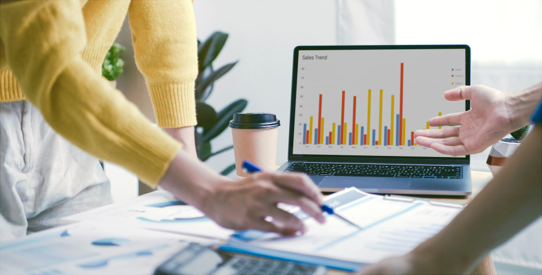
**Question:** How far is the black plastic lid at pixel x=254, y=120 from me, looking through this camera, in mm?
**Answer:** 897

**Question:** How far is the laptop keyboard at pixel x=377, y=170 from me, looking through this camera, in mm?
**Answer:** 865

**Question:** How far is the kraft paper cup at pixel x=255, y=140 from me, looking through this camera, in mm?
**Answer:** 899

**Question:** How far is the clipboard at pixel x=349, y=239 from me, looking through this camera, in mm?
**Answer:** 584

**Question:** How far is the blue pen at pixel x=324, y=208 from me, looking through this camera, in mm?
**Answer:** 588

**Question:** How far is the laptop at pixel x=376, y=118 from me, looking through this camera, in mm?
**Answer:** 932

